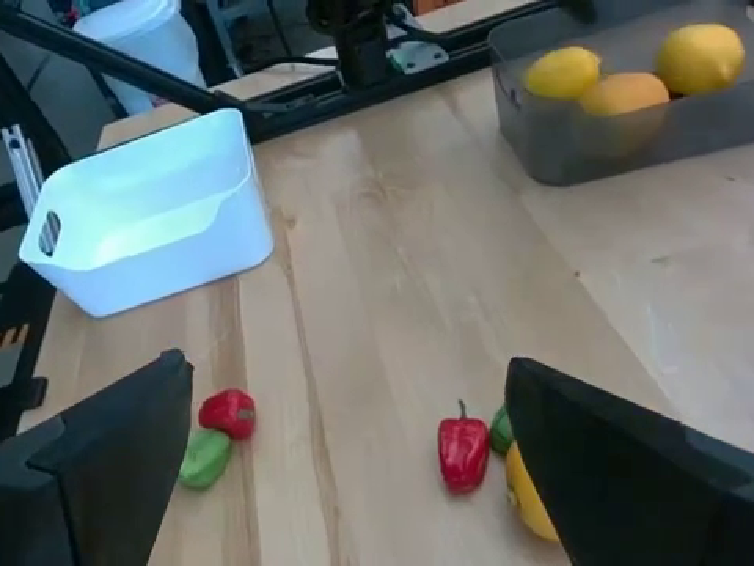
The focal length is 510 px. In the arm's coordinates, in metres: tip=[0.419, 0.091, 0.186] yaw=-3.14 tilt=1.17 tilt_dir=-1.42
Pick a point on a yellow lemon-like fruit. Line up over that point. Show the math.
Yellow lemon-like fruit: at (702, 54)
Spot straight below the gripper: below the image
Offset right in the image ≈ 0.239 m
Offset up in the image ≈ 0.312 m
Image right, in the arm's axes = (cos(yaw), sin(yaw)) = (cos(-3.14), sin(-3.14)) = (-1.000, -0.002)
Image up, in the arm's axes = (-sin(yaw), cos(yaw)) = (0.002, -1.000)
Move = offset right × image right + offset up × image up = 0.239 × (-1.000, -0.002) + 0.312 × (0.002, -1.000) = (-0.238, -0.312) m
Goal = tip + move = (0.419, 0.091) + (-0.238, -0.312) = (0.181, -0.221) m
Length of the move = √((-0.238)² + (-0.312)²) = 0.392 m
Lined up to begin with (within 0.02 m)? 0.392 ≥ 0.02, so no
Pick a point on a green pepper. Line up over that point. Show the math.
Green pepper: at (206, 455)
Spot straight below the gripper: below the image
Offset right in the image ≈ -0.133 m
Offset up in the image ≈ 0.078 m
Image right, in the arm's axes = (cos(yaw), sin(yaw)) = (cos(-3.14), sin(-3.14)) = (-1.000, -0.002)
Image up, in the arm's axes = (-sin(yaw), cos(yaw)) = (0.002, -1.000)
Move = offset right × image right + offset up × image up = -0.133 × (-1.000, -0.002) + 0.078 × (0.002, -1.000) = (0.133, -0.078) m
Goal = tip + move = (0.419, 0.091) + (0.133, -0.078) = (0.552, 0.013) m
Length of the move = √(0.133² + (-0.078)²) = 0.154 m
Lined up to begin with (within 0.02 m)? 0.154 ≥ 0.02, so no
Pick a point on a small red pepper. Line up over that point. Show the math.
Small red pepper: at (465, 442)
Spot straight below the gripper: below the image
Offset right in the image ≈ 0.015 m
Offset up in the image ≈ 0.065 m
Image right, in the arm's axes = (cos(yaw), sin(yaw)) = (cos(-3.14), sin(-3.14)) = (-1.000, -0.002)
Image up, in the arm's axes = (-sin(yaw), cos(yaw)) = (0.002, -1.000)
Move = offset right × image right + offset up × image up = 0.015 × (-1.000, -0.002) + 0.065 × (0.002, -1.000) = (-0.015, -0.065) m
Goal = tip + move = (0.419, 0.091) + (-0.015, -0.065) = (0.404, 0.026) m
Length of the move = √((-0.015)² + (-0.065)²) = 0.067 m
Lined up to begin with (within 0.02 m)? 0.067 ≥ 0.02, so no
